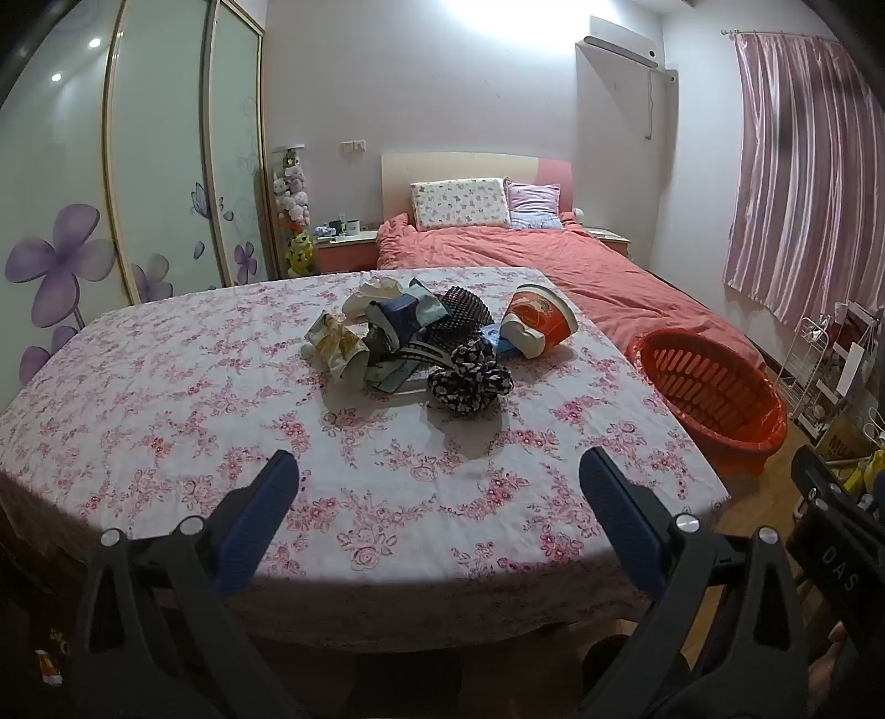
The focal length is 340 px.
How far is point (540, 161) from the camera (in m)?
2.170
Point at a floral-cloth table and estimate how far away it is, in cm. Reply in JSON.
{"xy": [194, 421], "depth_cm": 27.6}
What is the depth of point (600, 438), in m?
0.272
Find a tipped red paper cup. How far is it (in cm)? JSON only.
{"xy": [540, 321], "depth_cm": 36.1}
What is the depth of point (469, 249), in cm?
173.2
